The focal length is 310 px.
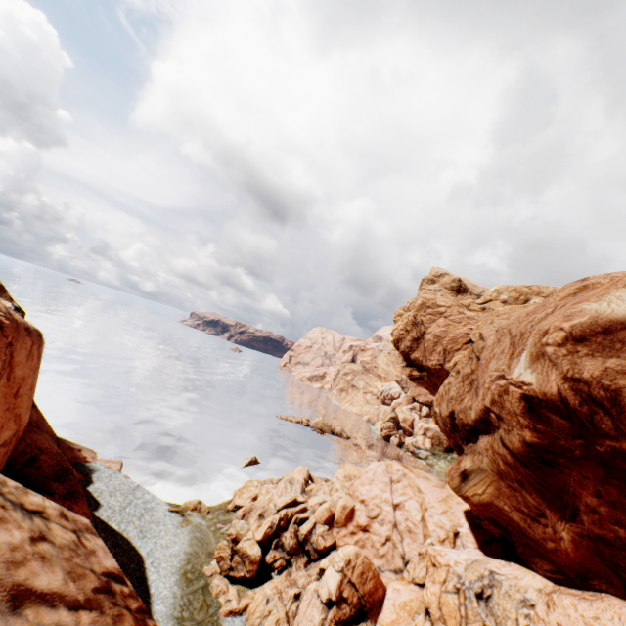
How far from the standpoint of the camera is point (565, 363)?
520 inches

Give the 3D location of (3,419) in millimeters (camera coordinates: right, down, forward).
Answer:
(-16845, 5775, 17031)

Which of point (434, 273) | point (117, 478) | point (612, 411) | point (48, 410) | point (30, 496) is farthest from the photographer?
point (434, 273)

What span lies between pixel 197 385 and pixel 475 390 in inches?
2679

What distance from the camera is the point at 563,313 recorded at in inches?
541

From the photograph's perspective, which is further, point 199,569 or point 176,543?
point 176,543

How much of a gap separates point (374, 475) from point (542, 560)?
12.7 meters

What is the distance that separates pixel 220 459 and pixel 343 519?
21.8m

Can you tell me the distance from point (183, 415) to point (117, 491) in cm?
2632

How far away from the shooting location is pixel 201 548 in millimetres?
23984

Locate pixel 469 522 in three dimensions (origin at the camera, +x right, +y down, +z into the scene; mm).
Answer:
(10831, 14475, 21594)

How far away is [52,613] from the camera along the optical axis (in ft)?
10.8

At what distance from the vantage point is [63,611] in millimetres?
3402

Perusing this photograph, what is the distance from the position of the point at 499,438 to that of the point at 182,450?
3773 cm

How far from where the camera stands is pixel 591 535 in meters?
13.6

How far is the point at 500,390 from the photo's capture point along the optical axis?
15859 millimetres

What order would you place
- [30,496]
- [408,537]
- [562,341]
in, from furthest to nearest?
[408,537] → [562,341] → [30,496]

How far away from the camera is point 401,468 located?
26109mm

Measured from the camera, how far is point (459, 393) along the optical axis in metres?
22.3

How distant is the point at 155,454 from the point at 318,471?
23.5 meters

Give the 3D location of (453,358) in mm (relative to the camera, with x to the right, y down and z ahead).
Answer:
(21791, 7061, 48594)

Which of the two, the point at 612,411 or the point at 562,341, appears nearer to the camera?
the point at 612,411
